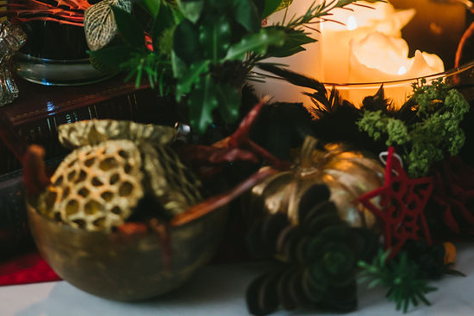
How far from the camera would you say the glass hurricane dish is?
approximately 38.2 in
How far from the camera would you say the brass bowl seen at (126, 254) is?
approximately 28.5 in
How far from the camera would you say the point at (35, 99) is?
approximately 33.6 in
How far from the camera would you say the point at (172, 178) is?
approximately 29.5 in
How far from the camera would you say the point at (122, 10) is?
approximately 31.2 in
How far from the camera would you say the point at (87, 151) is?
approximately 29.5 in
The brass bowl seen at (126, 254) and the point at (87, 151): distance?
approximately 2.5 in
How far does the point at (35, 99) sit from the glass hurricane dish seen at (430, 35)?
approximately 11.8 in
